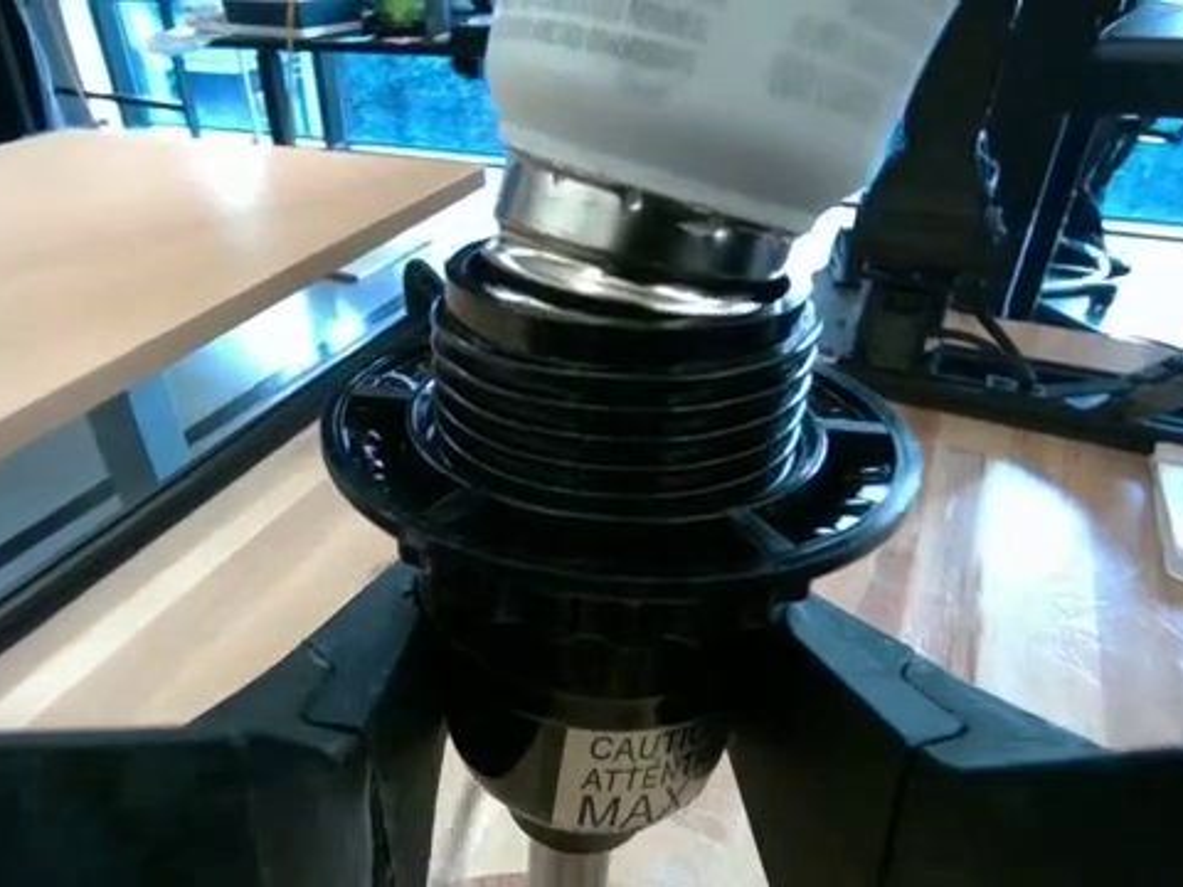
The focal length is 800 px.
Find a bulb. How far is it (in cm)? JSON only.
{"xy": [718, 102], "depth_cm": 6.2}
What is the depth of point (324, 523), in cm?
50.8
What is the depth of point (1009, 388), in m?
0.560
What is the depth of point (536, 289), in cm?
7.3
